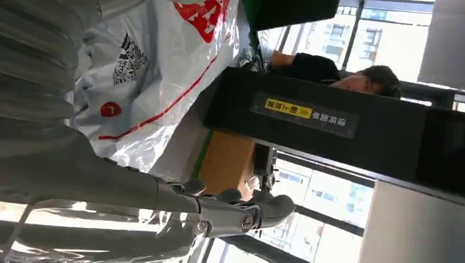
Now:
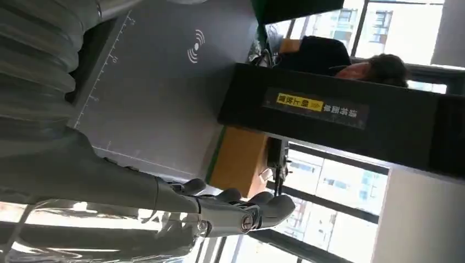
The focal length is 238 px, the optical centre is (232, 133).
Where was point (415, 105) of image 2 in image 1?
[404, 116]
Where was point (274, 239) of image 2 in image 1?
[260, 249]
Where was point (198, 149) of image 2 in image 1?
[181, 153]
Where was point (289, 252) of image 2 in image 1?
[274, 262]
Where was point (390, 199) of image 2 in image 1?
[376, 213]
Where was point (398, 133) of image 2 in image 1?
[386, 144]
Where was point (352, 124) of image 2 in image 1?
[340, 133]
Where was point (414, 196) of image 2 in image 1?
[399, 211]
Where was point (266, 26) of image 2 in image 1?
[259, 32]
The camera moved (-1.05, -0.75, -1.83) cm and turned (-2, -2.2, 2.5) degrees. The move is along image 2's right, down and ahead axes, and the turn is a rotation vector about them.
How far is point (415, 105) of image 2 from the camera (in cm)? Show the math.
In image 1: (404, 116)
Lens distortion: small
With the camera's turn undone = (404, 116) rotated by (2, 2.2, -2.5) degrees = (418, 99)
Disparity in y = 99 − 105 = -6 px, too small to triangulate
Depth ≈ 42.8 cm
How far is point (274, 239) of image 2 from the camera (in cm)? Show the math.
In image 1: (260, 249)
Lens distortion: small
With the camera's turn undone = (260, 249) rotated by (2, 2.2, -2.5) degrees = (274, 238)
Disparity in y = 238 − 239 = -1 px, too small to triangulate
Depth ≈ 309.2 cm
